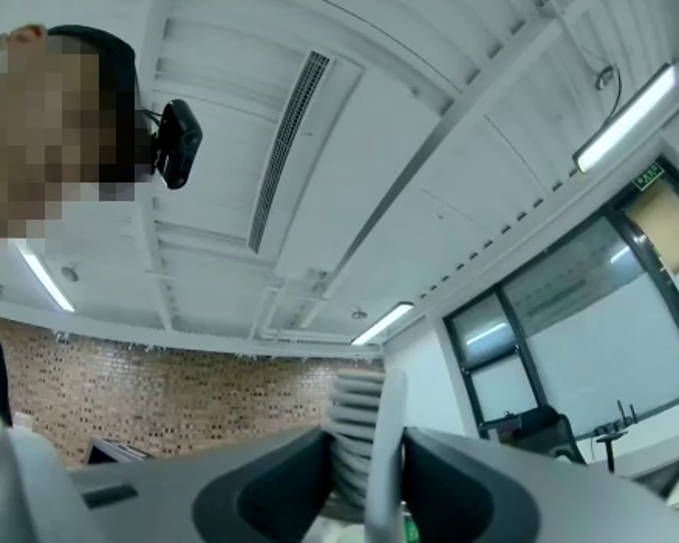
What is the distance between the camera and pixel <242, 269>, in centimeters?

Depth: 250.7 centimeters.

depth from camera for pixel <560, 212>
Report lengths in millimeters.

It's about 1931 millimeters away.

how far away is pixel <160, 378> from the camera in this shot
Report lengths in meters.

Close to 2.611 meters.

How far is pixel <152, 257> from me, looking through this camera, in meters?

Around 2.012 meters.

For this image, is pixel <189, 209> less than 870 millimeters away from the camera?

no

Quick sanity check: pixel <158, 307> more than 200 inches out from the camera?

no

